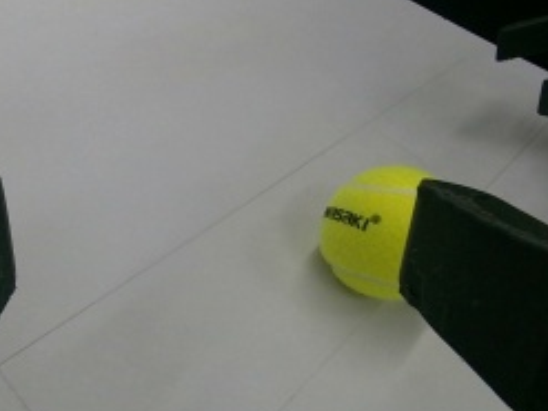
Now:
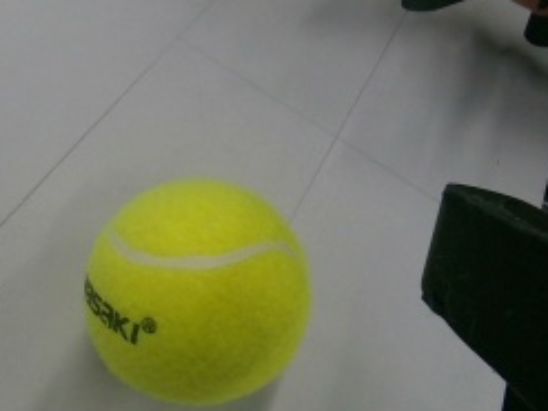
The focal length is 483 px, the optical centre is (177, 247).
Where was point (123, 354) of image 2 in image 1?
[353, 240]
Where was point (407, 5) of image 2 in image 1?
[542, 112]
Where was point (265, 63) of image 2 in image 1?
[426, 148]
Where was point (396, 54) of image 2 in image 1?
[527, 161]
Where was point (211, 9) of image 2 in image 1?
[390, 112]
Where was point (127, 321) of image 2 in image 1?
[362, 217]
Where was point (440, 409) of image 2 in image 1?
out of view
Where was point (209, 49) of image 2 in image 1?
[388, 133]
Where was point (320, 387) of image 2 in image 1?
hidden
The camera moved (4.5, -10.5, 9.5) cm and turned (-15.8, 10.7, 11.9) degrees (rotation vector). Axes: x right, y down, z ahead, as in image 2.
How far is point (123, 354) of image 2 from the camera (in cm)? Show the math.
In image 1: (353, 240)
Lens distortion: small
With the camera's turn undone = (353, 240) rotated by (15.8, -10.7, -11.9) degrees = (244, 79)
Shift in y = 79 - 354 = -275 px
Pixels from centre = 79 - 247 = -168 px
Depth = (focal length * move down - pixels from centre * move ahead) / shift = (483 * (-10.5) - (-168) * 9.5) / (-275) = (-5071.5 - (-1596)) / (-275) = -3475.5 / (-275) = 12.6 cm
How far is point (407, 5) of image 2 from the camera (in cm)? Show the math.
In image 1: (542, 112)
Lens distortion: small
With the camera's turn undone = (542, 112) rotated by (15.8, -10.7, -11.9) degrees = (407, -90)
Shift in y = -90 - 5 = -95 px
Pixels from centre = -90 - 247 = -337 px
Depth = (focal length * move down - pixels from centre * move ahead) / shift = (483 * (-10.5) - (-337) * 9.5) / (-95) = (-5071.5 - (-3201.5)) / (-95) = -1870 / (-95) = 19.7 cm
